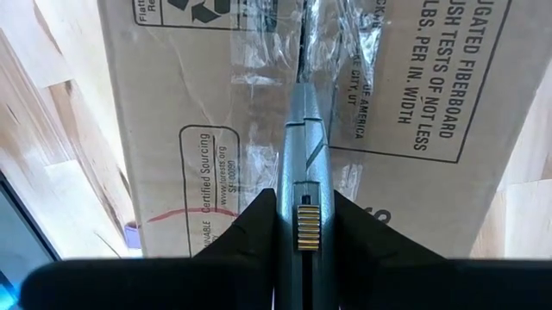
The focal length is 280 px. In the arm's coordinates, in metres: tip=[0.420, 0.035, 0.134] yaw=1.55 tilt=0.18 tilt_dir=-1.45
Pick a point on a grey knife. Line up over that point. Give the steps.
Grey knife: at (304, 155)
Spot straight below the gripper: (302, 202)
Offset right in the picture: about 0.001 m
Offset up in the picture: about 0.026 m
Picture right, in the arm's axes = (cos(yaw), sin(yaw)) = (cos(1.55), sin(1.55)) = (0.021, 1.000)
Picture up, in the arm's axes = (-sin(yaw), cos(yaw)) = (-1.000, 0.021)
Move = offset right * picture right + offset up * picture up = 0.001 * (0.021, 1.000) + 0.026 * (-1.000, 0.021) = (-0.026, 0.002) m
Goal = tip + move = (0.420, 0.035) + (-0.026, 0.002) = (0.394, 0.037) m
Length of the move = sqrt((-0.026)^2 + 0.002^2) = 0.026 m
Lined up to begin with (within 0.02 m)? 0.026 >= 0.02, so no
